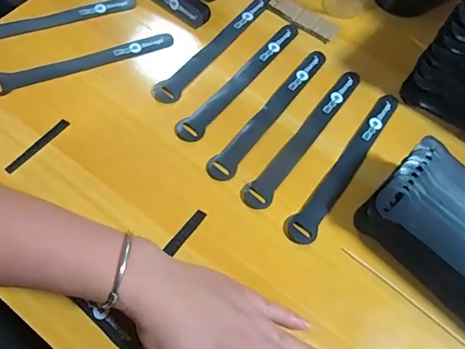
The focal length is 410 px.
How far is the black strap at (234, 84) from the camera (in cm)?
45.0
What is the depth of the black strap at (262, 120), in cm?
42.6
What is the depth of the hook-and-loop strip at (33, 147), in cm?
39.2
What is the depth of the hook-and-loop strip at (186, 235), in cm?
36.5
